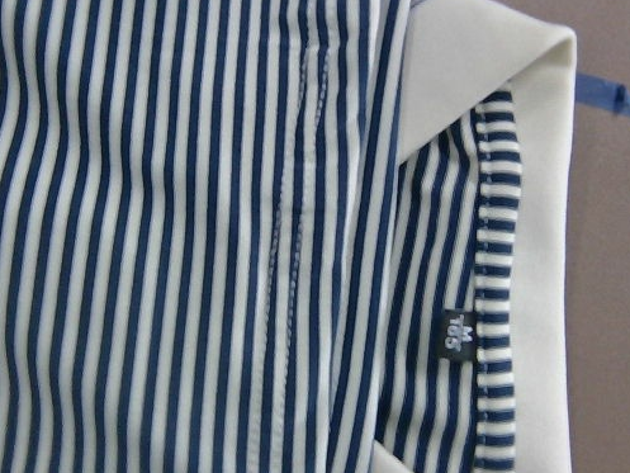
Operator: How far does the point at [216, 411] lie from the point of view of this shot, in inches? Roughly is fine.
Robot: 6 inches
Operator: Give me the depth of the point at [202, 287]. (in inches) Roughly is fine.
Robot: 6 inches
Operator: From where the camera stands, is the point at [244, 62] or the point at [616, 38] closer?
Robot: the point at [244, 62]
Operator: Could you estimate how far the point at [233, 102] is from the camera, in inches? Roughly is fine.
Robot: 6 inches
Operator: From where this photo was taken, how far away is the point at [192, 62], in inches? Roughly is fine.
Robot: 6 inches
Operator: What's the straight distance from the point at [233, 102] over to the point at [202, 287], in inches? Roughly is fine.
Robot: 2 inches
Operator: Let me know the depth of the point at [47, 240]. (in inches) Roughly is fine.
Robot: 6 inches
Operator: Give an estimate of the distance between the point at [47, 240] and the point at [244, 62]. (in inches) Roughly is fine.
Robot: 3 inches
